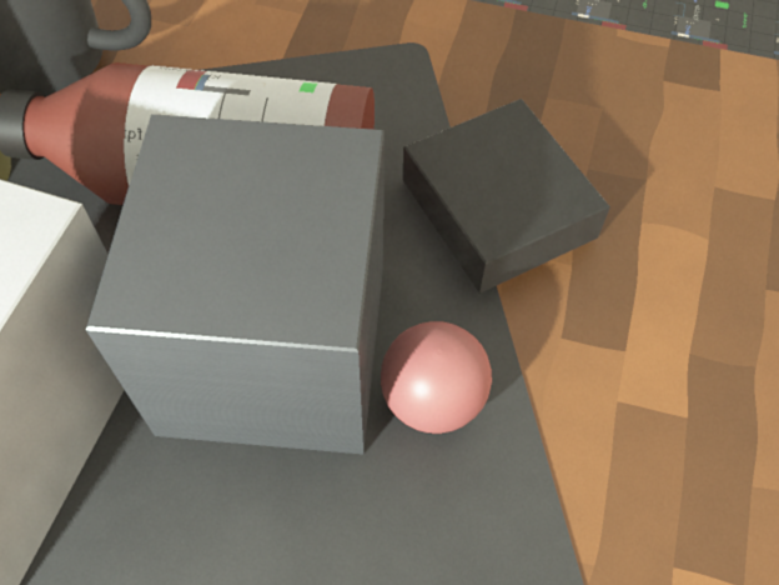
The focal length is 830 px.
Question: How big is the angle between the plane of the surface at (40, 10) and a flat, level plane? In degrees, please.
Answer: 88

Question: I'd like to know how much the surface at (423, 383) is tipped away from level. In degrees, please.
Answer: 35

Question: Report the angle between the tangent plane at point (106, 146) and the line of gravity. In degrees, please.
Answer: 40

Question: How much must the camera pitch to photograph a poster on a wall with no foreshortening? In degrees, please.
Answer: 59

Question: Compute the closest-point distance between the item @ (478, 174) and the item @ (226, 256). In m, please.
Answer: 0.031

